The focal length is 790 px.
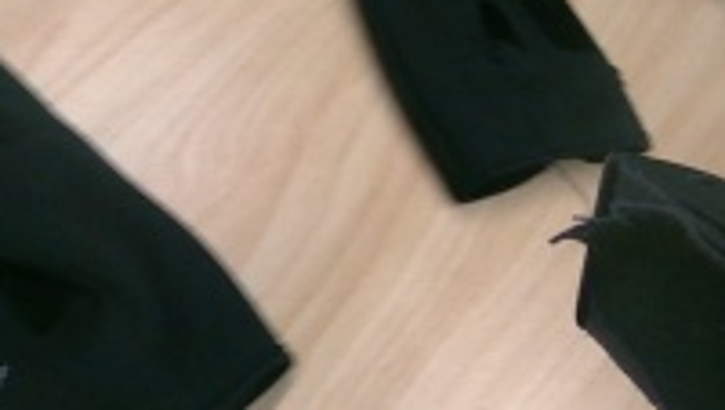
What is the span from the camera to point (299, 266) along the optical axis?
26.4cm

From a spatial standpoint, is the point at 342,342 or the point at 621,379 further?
the point at 621,379

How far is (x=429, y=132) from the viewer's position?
29.8 centimetres

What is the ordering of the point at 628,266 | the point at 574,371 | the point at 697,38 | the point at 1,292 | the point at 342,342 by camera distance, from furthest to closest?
the point at 697,38, the point at 574,371, the point at 342,342, the point at 1,292, the point at 628,266

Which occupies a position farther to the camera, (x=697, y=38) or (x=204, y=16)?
(x=697, y=38)

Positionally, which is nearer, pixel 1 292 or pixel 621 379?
pixel 1 292

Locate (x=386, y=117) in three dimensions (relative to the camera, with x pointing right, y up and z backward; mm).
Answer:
(8, 33, -307)

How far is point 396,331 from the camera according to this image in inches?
10.41

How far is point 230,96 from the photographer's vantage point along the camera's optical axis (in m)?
0.290

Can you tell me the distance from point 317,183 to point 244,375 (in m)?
0.085

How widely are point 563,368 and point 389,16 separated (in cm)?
14.5

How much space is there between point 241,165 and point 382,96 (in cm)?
6.8

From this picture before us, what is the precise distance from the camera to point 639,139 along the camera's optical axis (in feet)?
1.075

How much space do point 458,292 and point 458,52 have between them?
95mm

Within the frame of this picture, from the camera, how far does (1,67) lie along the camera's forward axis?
0.837 feet

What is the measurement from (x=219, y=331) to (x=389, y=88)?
0.432 feet

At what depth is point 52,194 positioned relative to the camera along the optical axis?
0.235 m

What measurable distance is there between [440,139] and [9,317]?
163 millimetres

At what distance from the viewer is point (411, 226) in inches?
11.28

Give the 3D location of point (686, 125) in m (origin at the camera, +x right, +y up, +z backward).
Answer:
(0.133, 0.033, -0.357)

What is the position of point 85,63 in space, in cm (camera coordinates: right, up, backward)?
(-10.2, 5.2, -27.7)

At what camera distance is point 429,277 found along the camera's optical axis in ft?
0.913

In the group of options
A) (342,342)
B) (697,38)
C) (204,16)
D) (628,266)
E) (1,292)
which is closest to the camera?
(628,266)
